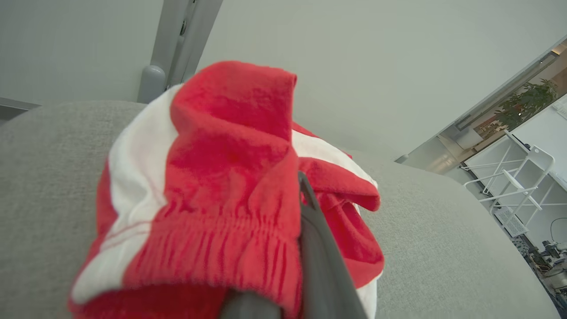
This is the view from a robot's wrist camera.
does the camera sit more than 60 centimeters from pixel column 502, row 292
Answer:
no
How far does the seat at column 443, row 231 lie from the point of view of this shot (centimeters)? Just the number.
Answer:
35.4
Give the depth of pixel column 186, row 47 relative to the camera. Answer in centimeters. Just the number.
Answer:
40.4
